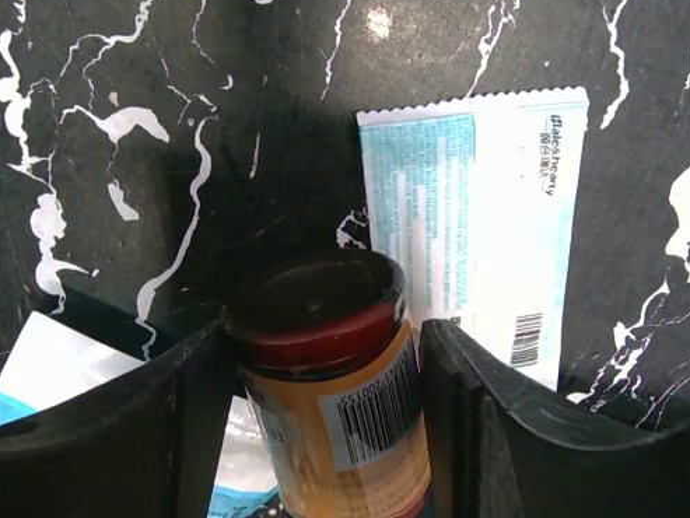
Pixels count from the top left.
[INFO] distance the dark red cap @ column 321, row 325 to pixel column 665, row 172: 10.8 centimeters
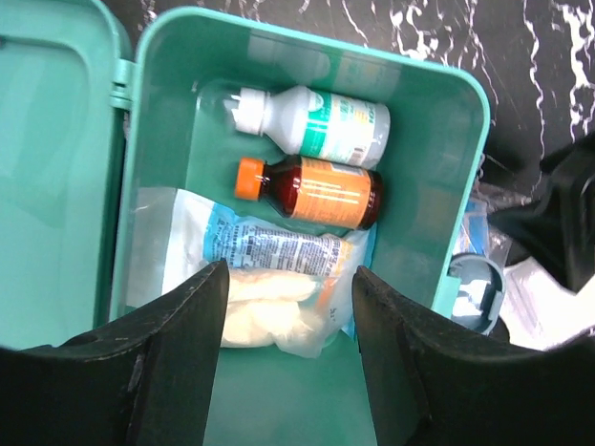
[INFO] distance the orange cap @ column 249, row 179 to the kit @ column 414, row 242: 11.2 centimeters
